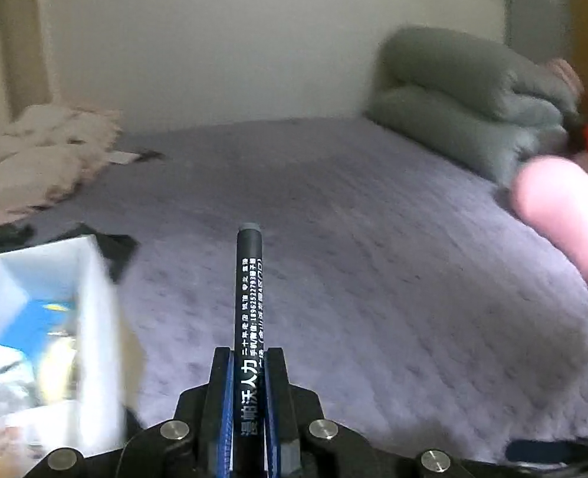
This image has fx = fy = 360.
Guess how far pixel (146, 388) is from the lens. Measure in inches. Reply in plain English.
Seen from the camera, pixel (146, 388) lies at a depth of 12.3 in.
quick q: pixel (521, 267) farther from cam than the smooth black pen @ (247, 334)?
yes
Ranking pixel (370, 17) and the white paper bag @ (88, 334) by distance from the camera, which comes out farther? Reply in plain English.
In this photo, of pixel (370, 17) and the white paper bag @ (88, 334), the more distant one is pixel (370, 17).
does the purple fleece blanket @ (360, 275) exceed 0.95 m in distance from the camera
no
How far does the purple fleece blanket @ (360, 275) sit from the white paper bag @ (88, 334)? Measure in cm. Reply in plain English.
Between the white paper bag @ (88, 334) and the purple fleece blanket @ (360, 275), the distance is 36.0 cm.
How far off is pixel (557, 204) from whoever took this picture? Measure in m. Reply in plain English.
Seen from the camera, pixel (557, 204) lies at a depth of 0.585 m.
